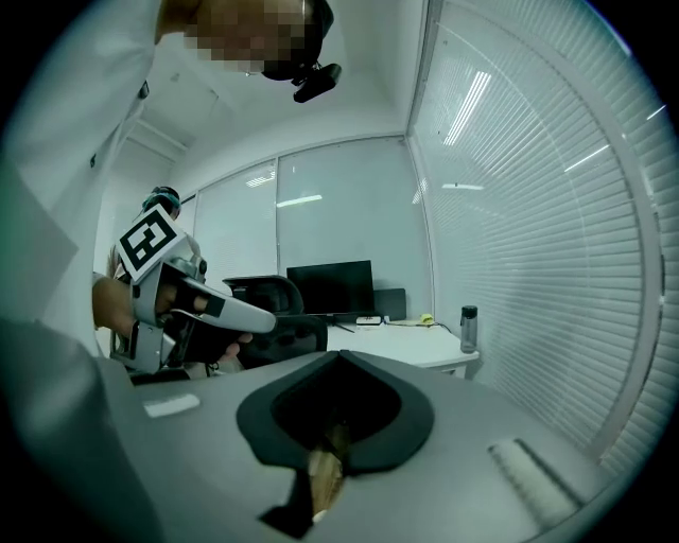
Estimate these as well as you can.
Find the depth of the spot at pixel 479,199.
The camera is 1.7 ft from the spot at pixel 479,199.

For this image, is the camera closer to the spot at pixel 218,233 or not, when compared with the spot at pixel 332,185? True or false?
false

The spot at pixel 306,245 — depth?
About 4.3 ft.

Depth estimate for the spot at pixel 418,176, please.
Somewhere near 3.7 ft.

